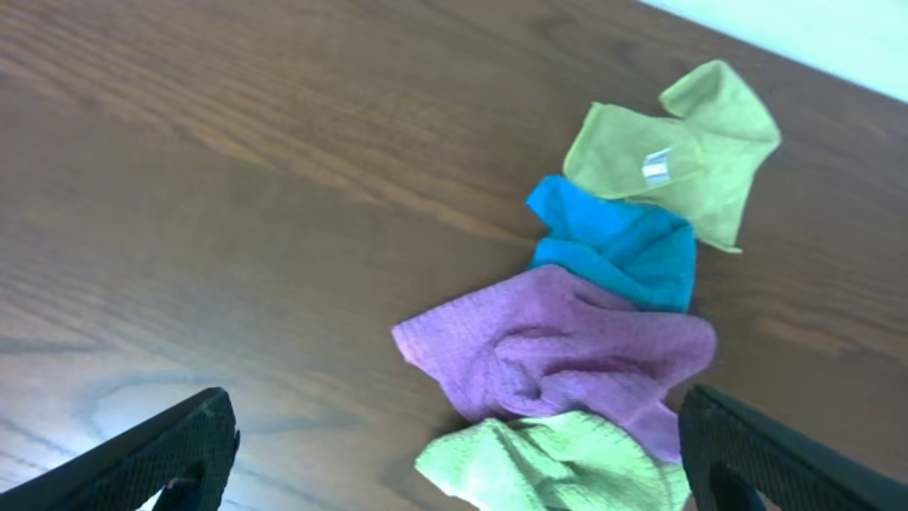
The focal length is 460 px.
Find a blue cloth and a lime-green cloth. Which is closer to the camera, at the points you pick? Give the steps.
Blue cloth: pixel (619, 242), depth ≈ 42.0 cm
Lime-green cloth: pixel (562, 462), depth ≈ 34.3 cm
Compare the depths: 34.3 < 42.0
Answer: lime-green cloth
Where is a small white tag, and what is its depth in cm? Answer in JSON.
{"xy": [657, 161], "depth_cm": 42.6}
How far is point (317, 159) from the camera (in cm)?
41.7
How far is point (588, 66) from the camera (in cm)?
49.9
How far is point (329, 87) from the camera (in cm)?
44.0
